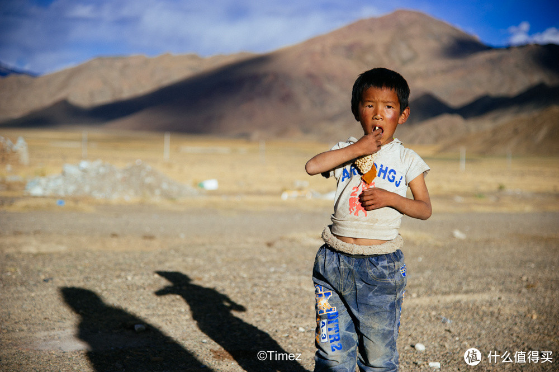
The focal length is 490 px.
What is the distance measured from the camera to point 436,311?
4805 millimetres

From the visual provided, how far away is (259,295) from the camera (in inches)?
205

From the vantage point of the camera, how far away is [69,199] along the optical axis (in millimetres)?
13648

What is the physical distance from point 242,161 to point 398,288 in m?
40.5

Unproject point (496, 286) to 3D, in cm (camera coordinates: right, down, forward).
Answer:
(257, 119, 581)

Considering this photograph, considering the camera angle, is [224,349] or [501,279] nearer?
[224,349]

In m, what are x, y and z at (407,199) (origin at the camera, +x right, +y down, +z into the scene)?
(0.63, 0.07, 2.41)

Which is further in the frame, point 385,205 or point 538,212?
point 538,212

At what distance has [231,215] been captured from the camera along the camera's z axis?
11.8 meters

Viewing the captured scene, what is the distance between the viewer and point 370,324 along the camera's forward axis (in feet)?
7.95

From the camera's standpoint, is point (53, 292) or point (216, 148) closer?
point (53, 292)

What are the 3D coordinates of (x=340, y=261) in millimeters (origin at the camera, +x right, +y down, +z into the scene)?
(303, 377, 2445)

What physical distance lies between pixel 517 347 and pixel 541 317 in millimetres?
925

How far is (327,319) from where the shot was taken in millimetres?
2465

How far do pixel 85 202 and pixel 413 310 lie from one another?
10.7 meters

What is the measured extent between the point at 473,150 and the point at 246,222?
67238mm

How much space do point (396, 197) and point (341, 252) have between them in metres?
0.38

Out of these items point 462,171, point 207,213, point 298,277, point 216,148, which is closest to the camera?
point 298,277

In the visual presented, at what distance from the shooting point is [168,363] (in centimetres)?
352

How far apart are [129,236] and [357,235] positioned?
266 inches

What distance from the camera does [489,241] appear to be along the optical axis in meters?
8.93

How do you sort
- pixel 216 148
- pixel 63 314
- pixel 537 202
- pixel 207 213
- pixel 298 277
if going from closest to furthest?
1. pixel 63 314
2. pixel 298 277
3. pixel 207 213
4. pixel 537 202
5. pixel 216 148

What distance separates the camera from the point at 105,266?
20.3ft
